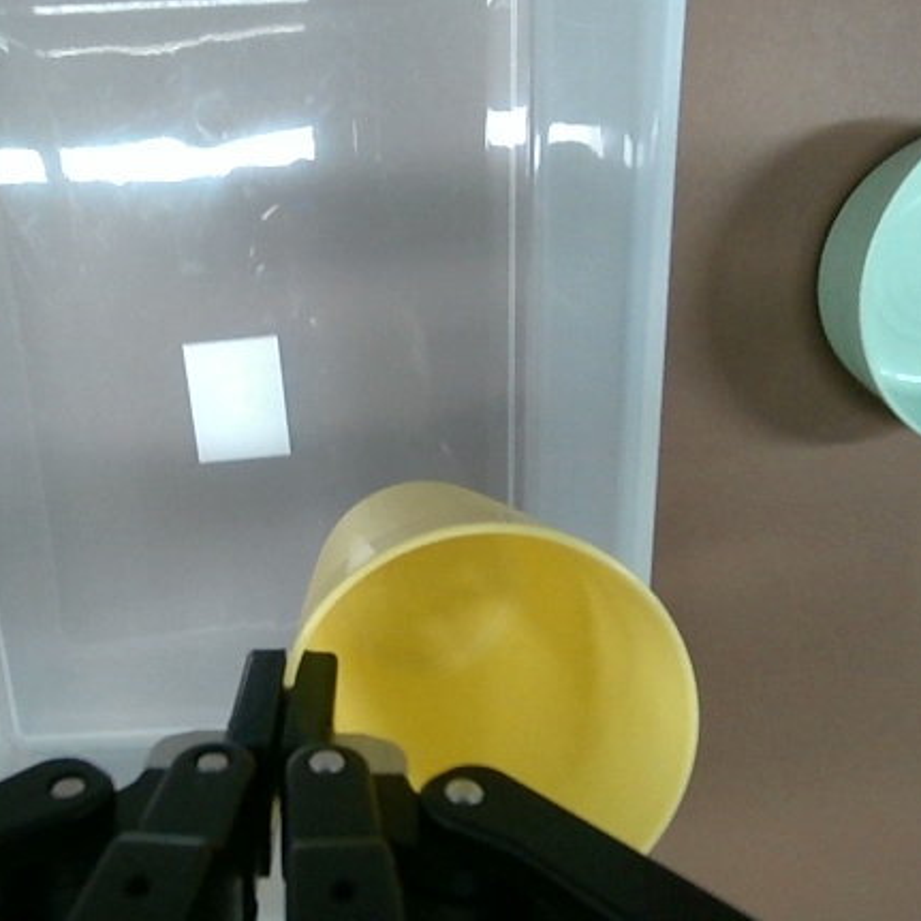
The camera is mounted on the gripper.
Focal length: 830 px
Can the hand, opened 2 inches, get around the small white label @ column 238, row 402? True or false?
True

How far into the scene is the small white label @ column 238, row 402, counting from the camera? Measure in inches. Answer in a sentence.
From the viewpoint of this photo, the small white label @ column 238, row 402 is 12.3 inches away.

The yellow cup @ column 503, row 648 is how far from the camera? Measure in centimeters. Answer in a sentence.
Seen from the camera, the yellow cup @ column 503, row 648 lies at a depth of 22.5 centimeters.

